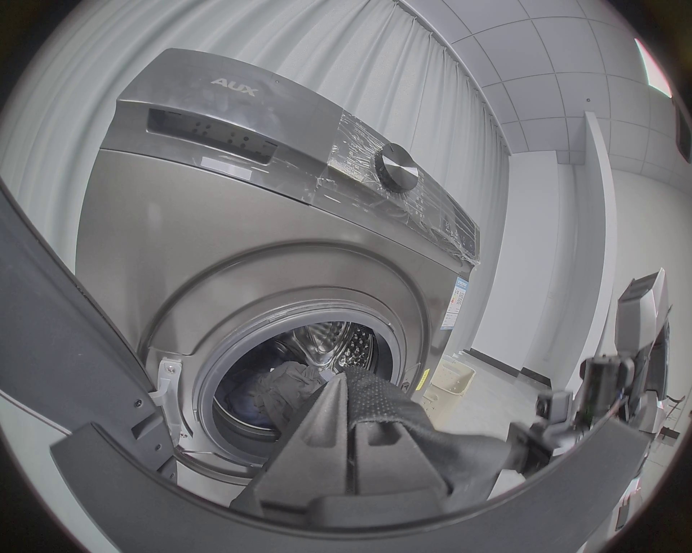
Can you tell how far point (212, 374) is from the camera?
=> 15.6 centimeters.
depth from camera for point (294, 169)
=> 15.1 centimeters.
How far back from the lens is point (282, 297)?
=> 18.7 centimeters.
